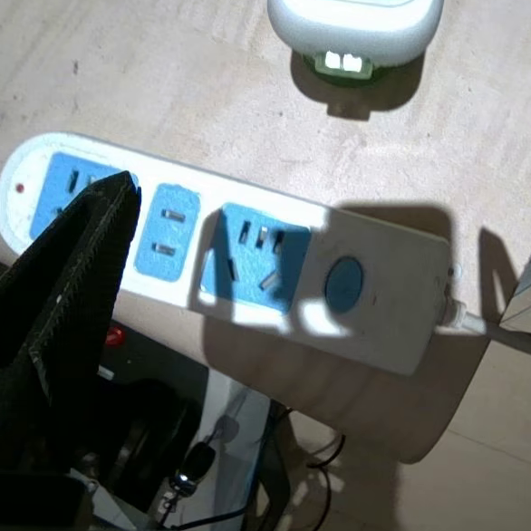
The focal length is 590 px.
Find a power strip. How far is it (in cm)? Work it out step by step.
Location: (316, 274)
Edge pixels: (202, 312), (240, 181)
Apparent size = sqrt((240 - 202)^2 + (312 - 181)^2) = 136 px
Physical size ≈ 4.9 cm
Depth = focal length * physical size / apparent size = 590 * 4.9 / 136 = 21.3 cm
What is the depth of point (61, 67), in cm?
24.5
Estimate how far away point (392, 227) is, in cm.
20.8
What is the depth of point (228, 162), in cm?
23.8
